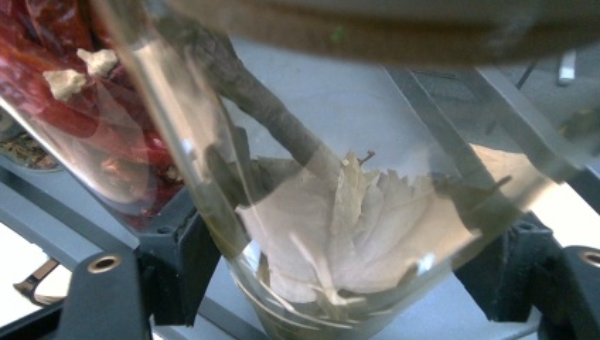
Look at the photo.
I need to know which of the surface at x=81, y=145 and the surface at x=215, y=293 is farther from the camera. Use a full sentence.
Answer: Depth comparison of the surface at x=81, y=145 and the surface at x=215, y=293: the farther is the surface at x=215, y=293.
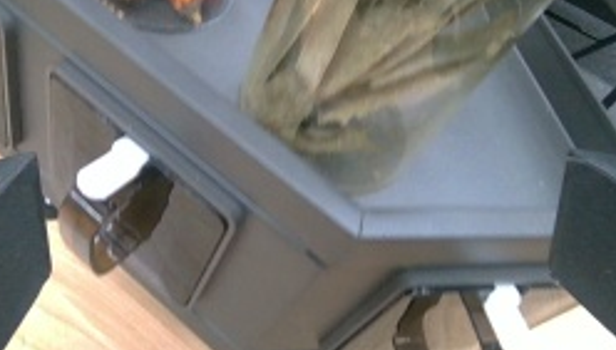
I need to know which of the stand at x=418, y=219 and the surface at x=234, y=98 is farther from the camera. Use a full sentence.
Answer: Depth comparison of the stand at x=418, y=219 and the surface at x=234, y=98: the farther is the surface at x=234, y=98.
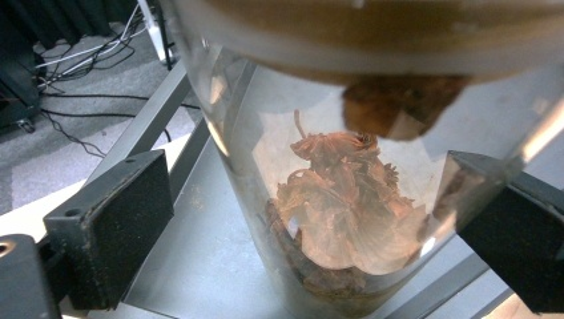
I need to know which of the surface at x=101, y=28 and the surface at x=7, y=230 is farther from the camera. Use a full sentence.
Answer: Depth comparison of the surface at x=101, y=28 and the surface at x=7, y=230: the farther is the surface at x=101, y=28.
